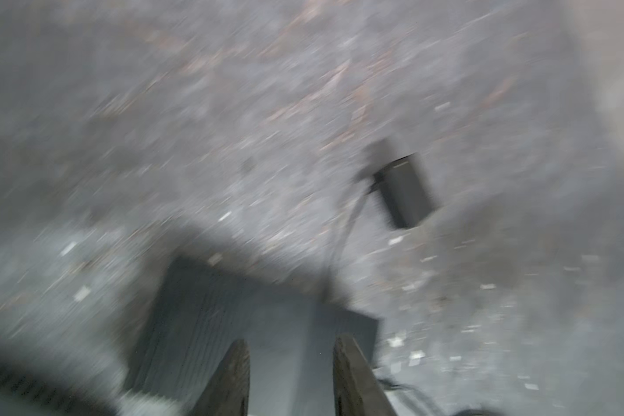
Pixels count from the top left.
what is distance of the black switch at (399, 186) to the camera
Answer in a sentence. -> It's about 23.6 centimetres away.
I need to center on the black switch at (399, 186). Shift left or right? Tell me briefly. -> Right, as far as I can tell.
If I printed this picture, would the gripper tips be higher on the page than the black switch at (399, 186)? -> No.
